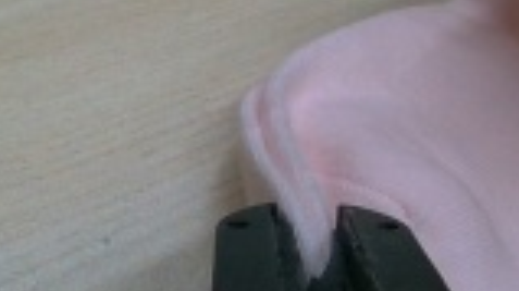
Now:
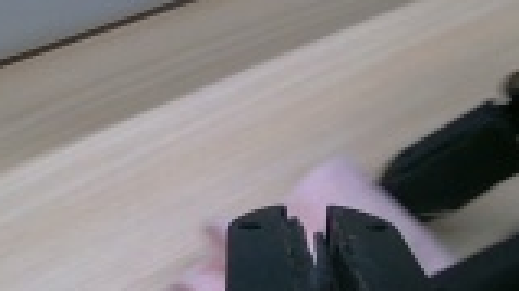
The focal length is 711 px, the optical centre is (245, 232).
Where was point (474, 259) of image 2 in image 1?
moved
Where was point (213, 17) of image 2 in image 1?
out of view
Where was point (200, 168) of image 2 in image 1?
out of view
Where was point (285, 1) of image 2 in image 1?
out of view
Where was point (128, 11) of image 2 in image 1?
out of view
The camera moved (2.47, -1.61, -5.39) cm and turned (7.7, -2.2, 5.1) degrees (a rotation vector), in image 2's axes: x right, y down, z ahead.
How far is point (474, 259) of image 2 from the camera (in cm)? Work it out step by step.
Same point in image 1: it moved, so can't triangulate
Estimated depth ≈ 17.0 cm
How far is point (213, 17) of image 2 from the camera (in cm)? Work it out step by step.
Same point in image 1: out of view, so can't triangulate
Estimated depth ≈ 27.4 cm
